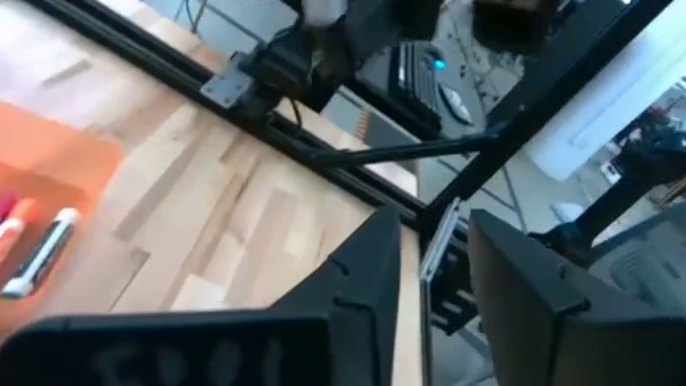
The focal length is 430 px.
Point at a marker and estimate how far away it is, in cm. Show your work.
Position in the image: (32, 271)
Endpoints: (12, 298), (76, 212)
Span in pixels = sqrt((76 - 12)^2 + (298 - 212)^2) = 107 px
Actual span ≈ 9.3 cm
Depth = focal length * actual span / span in pixels = 430 * 9.3 / 107 = 37.4 cm
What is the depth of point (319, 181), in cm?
70.9
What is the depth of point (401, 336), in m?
0.58
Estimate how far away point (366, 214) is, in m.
0.73
